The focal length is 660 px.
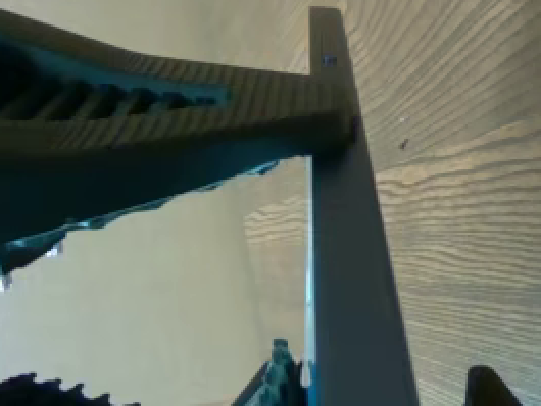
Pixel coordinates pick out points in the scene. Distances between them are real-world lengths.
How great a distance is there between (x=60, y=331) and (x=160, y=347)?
11.5 centimetres

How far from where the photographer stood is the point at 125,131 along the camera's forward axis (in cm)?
7.9

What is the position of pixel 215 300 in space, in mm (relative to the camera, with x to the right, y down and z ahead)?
(-64, 121, 871)

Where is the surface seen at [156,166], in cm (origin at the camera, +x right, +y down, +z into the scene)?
(-1.3, -0.4, 8.0)

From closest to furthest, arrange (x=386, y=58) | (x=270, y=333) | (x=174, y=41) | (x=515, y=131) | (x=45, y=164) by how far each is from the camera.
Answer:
(x=45, y=164) < (x=515, y=131) < (x=386, y=58) < (x=270, y=333) < (x=174, y=41)

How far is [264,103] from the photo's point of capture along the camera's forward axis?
0.288ft

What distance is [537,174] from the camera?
26.6 centimetres

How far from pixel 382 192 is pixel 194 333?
1.628 ft

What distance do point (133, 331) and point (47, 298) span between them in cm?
10.5

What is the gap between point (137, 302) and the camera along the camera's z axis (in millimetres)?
859

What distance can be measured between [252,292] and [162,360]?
13.2cm

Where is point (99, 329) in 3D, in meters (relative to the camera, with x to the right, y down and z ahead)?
(-0.197, 0.148, 0.852)

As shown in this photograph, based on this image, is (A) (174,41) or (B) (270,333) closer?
(B) (270,333)

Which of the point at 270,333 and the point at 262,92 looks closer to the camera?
the point at 262,92

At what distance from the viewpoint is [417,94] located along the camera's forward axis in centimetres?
35.9

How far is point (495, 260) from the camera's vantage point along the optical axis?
12.21 inches

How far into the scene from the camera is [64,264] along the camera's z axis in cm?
85.2

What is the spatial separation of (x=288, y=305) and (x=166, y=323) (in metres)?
0.207

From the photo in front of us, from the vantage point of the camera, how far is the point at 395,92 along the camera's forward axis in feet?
1.264

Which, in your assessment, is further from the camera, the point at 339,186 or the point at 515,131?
the point at 515,131

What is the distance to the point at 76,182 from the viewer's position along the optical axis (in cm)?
7.7

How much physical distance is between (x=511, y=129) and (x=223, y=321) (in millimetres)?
639

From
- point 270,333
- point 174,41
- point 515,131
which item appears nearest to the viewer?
point 515,131
